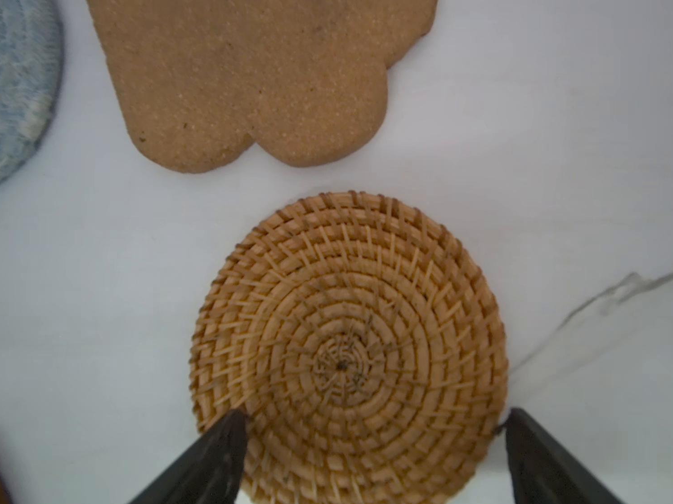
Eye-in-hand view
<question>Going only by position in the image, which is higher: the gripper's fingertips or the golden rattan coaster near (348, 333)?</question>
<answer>The golden rattan coaster near (348, 333)</answer>
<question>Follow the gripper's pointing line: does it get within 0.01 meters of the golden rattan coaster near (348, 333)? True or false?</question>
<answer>False</answer>
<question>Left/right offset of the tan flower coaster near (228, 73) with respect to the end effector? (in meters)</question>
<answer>0.051 meters to the left</answer>
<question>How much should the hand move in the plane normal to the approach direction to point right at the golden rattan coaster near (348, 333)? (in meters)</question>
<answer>0.009 meters to the left, 0.023 meters up</answer>
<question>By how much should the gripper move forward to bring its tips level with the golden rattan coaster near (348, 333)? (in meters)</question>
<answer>0.016 meters</answer>
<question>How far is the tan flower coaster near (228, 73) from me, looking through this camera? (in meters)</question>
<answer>0.104 meters</answer>
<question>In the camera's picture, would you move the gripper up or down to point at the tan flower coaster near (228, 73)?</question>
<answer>Up</answer>
